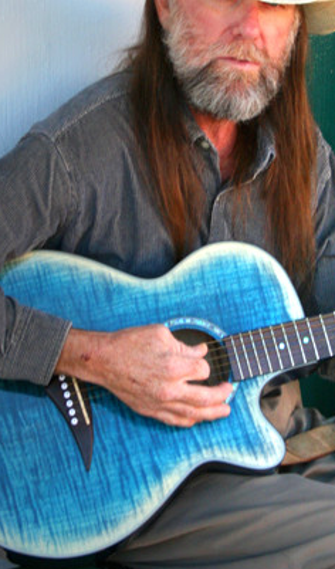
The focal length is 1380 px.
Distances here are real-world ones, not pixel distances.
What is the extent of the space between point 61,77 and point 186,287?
1.70 feet

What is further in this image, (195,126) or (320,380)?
(320,380)

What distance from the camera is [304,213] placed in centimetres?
254

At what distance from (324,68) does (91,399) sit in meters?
0.99

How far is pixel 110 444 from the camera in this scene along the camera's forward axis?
223 cm

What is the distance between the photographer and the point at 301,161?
2.56m

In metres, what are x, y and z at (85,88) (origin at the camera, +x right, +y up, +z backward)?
(-0.14, 0.34, -2.43)

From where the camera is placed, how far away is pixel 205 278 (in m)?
2.31

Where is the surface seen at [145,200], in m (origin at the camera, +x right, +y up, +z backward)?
(-0.04, 0.14, -2.38)

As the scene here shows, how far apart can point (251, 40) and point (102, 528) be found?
0.86 m

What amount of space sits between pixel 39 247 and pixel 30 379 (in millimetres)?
253

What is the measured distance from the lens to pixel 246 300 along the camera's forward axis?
2.31 m

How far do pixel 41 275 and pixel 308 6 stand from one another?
0.74 meters

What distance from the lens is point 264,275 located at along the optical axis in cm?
232

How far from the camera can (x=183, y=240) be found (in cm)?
240

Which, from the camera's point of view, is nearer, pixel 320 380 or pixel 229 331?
pixel 229 331

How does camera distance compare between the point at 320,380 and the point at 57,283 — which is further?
the point at 320,380

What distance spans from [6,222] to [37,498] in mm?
440

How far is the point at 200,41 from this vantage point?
240 cm

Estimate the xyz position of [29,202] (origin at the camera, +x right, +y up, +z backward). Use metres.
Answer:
(-0.22, 0.13, -2.26)

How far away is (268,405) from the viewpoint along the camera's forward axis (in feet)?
8.21
